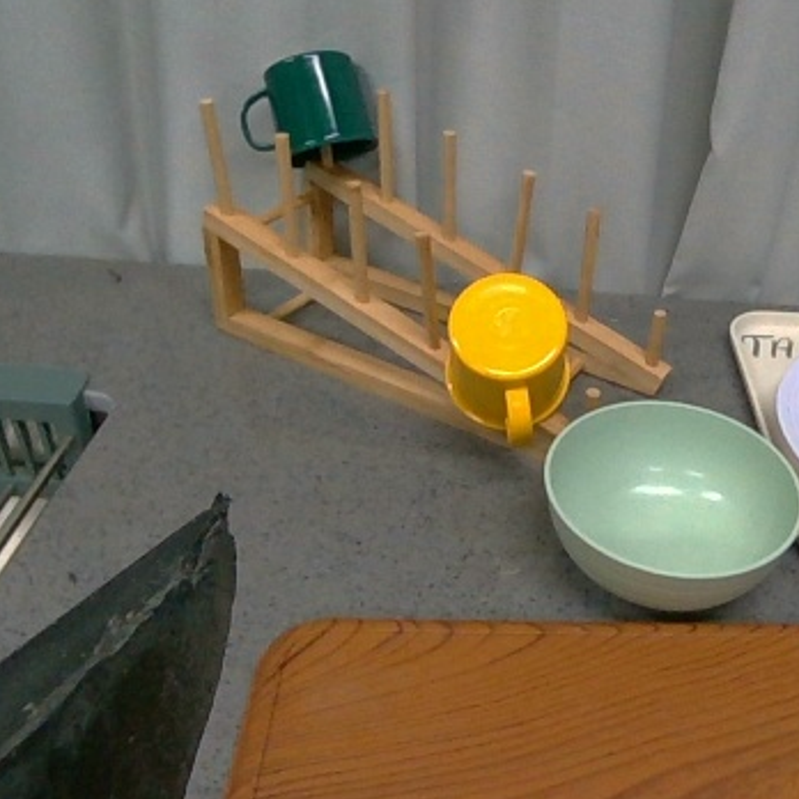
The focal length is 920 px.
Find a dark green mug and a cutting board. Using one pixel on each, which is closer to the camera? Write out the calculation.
Dark green mug: at (320, 109), depth ≈ 65.9 cm
Cutting board: at (430, 765), depth ≈ 38.9 cm
Compare the depths: 38.9 < 65.9
Closer to the camera: cutting board
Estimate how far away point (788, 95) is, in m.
0.665
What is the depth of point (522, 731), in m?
0.406
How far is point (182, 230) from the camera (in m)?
0.760
